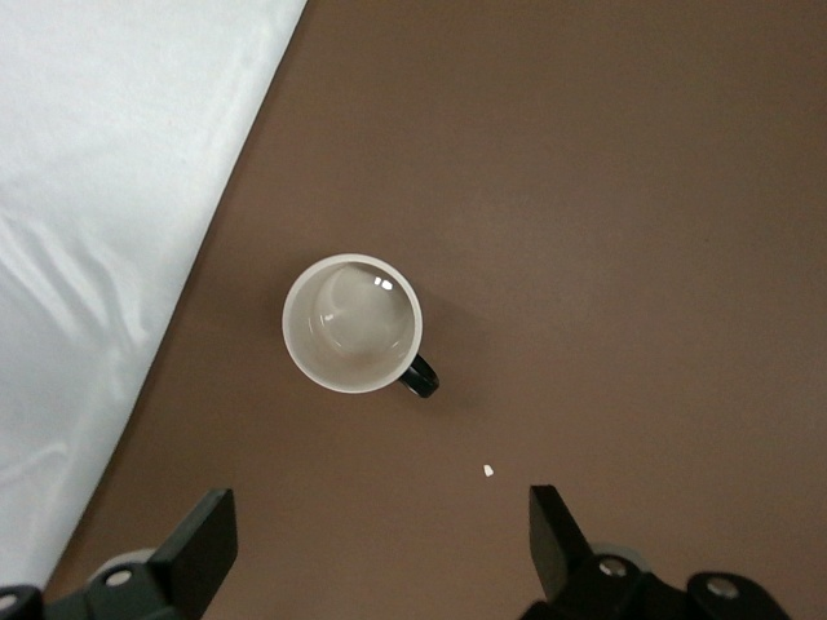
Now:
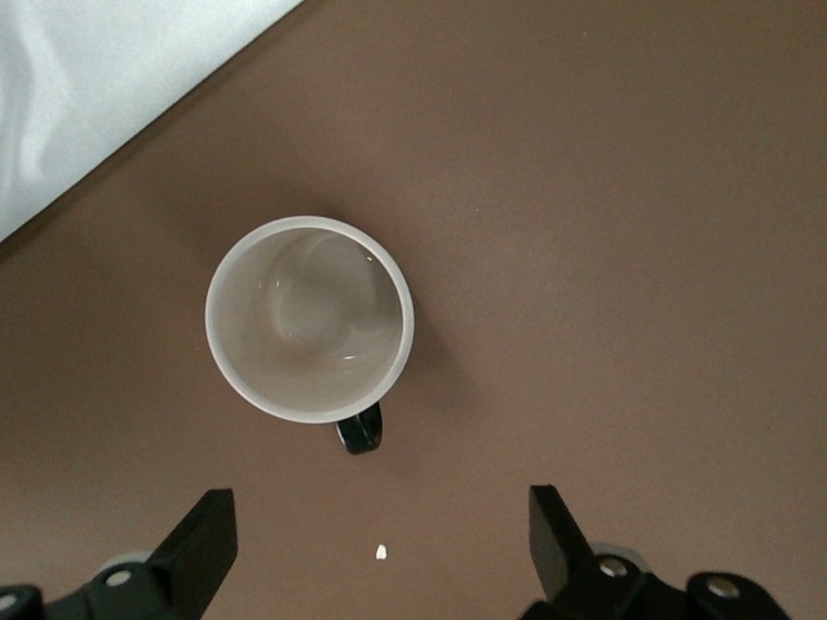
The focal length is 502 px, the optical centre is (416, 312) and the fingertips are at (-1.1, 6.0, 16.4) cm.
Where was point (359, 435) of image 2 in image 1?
[422, 382]
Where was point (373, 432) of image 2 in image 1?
[430, 376]
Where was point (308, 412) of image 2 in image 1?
[373, 382]
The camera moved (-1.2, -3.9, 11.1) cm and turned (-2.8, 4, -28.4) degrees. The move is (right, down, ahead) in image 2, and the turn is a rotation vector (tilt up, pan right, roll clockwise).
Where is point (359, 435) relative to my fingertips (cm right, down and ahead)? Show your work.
In image 1: (422, 382)
Lens distortion: small
Without the rotation = (422, 382) rotated by (2.8, -4, 28.4) degrees = (360, 344)
Shift in y = 344 - 435 = -91 px
Pixels from centre = 344 - 312 = 32 px
Depth = (focal length · move down - pixels from centre · move ahead) / shift = (502 · (-3.9) - 32 · 11.1) / (-91) = (-1957.8 - 355.2) / (-91) = -2313 / (-91) = 25.4 cm
Right of the camera = (x - centre x) · depth / focal length = (359 - 416) · 25.4 / 502 = -2.9 cm
Down from the camera = (y - centre y) · depth / focal length = (435 - 312) · 25.4 / 502 = 6.2 cm
From the fingertips = (right, down, depth) - fingertips = (-2.9, 6.2, 25.4) - (-1.1, 6.0, 16.4) = (-1.8, 0.2, 9.0) cm
Is that point where the fingertips would close? no
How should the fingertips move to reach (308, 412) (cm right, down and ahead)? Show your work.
In image 1: (373, 382)
Lens distortion: small
Without the rotation = (373, 382) rotated by (2.8, -4, 28.4) degrees = (317, 321)
Shift in y = 321 - 412 = -91 px
Pixels from centre = 321 - 312 = 9 px
Depth = (focal length · move down - pixels from centre · move ahead) / shift = (502 · (-3.9) - 9 · 11.1) / (-91) = (-1957.8 - 99.9) / (-91) = -2057.7 / (-91) = 22.6 cm
Right of the camera = (x - centre x) · depth / focal length = (308 - 416) · 22.6 / 502 = -4.9 cm
Down from the camera = (y - centre y) · depth / focal length = (412 - 312) · 22.6 / 502 = 4.5 cm
From the fingertips = (right, down, depth) - fingertips = (-4.9, 4.5, 22.6) - (-1.1, 6.0, 16.4) = (-3.8, -1.5, 6.2) cm
Is that point where the fingertips would close? no
